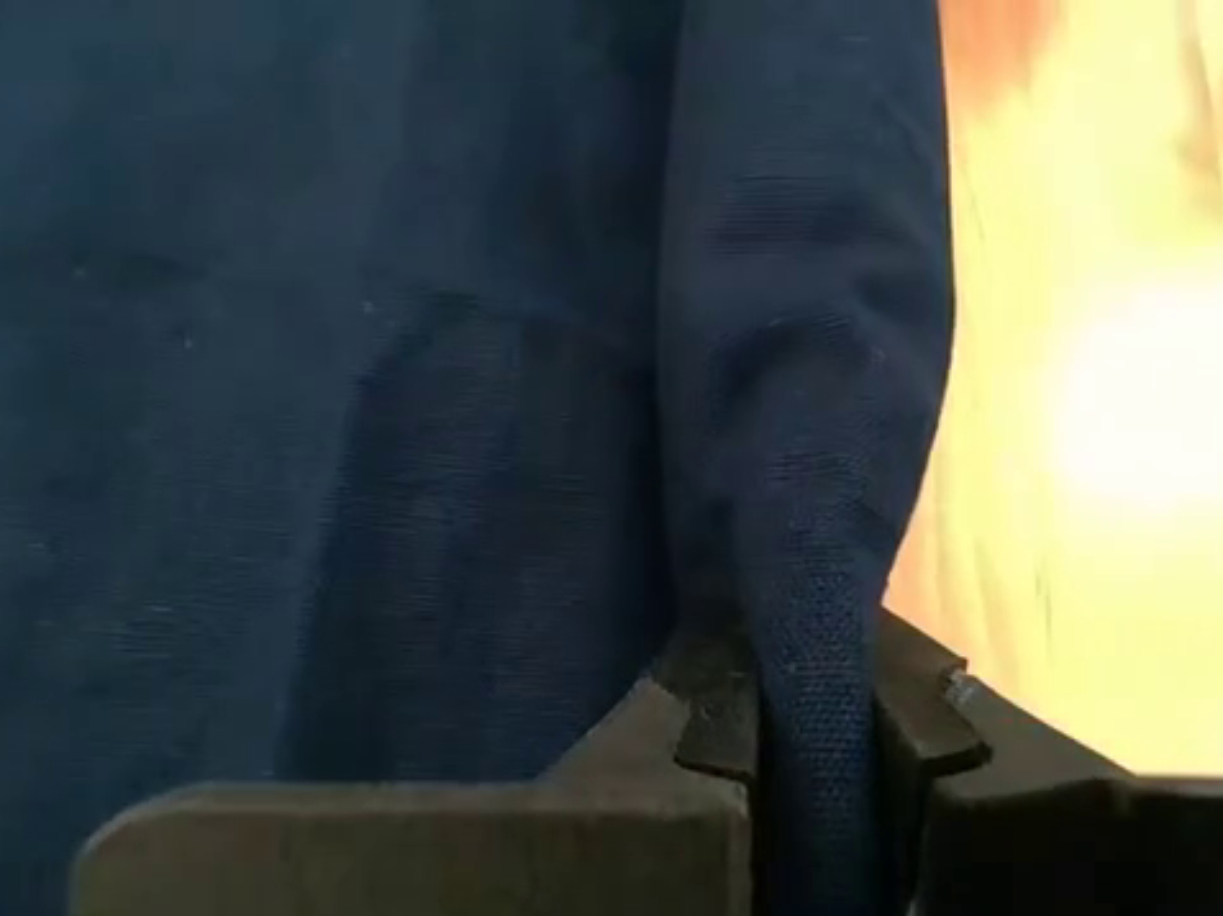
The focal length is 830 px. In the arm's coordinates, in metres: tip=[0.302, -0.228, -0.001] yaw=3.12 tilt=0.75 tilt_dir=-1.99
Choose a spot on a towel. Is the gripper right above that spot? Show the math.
Towel: at (796, 655)
Spot straight below the gripper: (768, 618)
Gap right in the picture ≈ -0.010 m (measured parallel to the ground, though from here the point appears right of the landing spot)
Gap up in the picture ≈ -0.008 m
Picture right, in the arm's axes = (cos(yaw), sin(yaw)) = (cos(3.12), sin(3.12)) = (-1.000, 0.022)
Picture up, in the arm's axes = (-sin(yaw), cos(yaw)) = (-0.022, -1.000)
Move = gap right * picture right + gap up * picture up = -0.010 * (-1.000, 0.022) + (-0.008) * (-0.022, -1.000) = (0.010, 0.008) m
New position = tip + move = (0.302, -0.228) + (0.010, 0.008) = (0.312, -0.220) m
Distance to move = sqrt(0.010^2 + 0.008^2) = 0.013 m
Lined up (within 0.02 m)? 0.013 < 0.02, so yes
